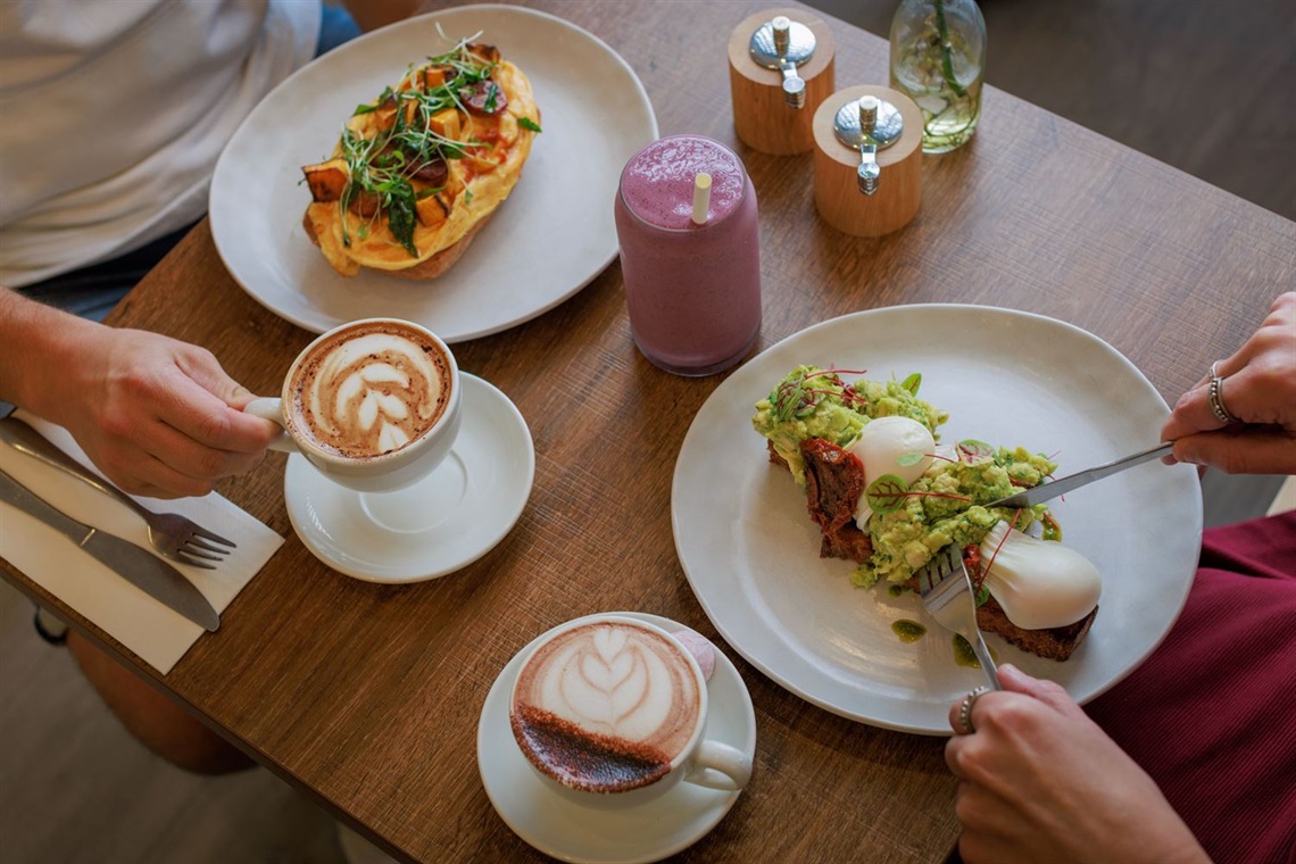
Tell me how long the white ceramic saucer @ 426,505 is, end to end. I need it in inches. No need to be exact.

5 inches

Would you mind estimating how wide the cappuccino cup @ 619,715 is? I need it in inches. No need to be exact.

4 inches

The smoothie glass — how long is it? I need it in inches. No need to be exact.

5 inches

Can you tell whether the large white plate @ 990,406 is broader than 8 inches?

Yes

